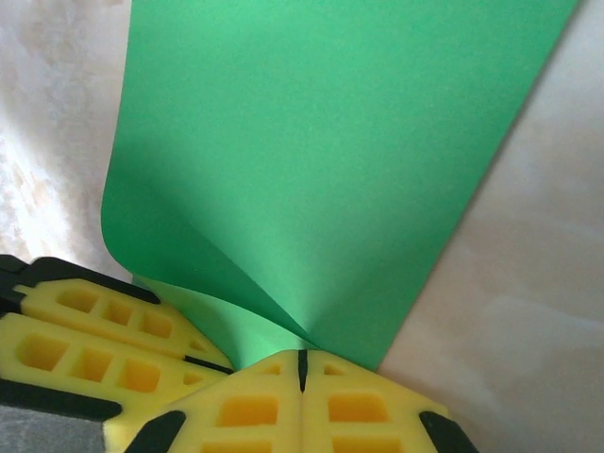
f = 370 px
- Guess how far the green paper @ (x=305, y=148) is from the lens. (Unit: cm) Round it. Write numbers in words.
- eight centimetres
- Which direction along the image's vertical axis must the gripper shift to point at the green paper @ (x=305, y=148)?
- up
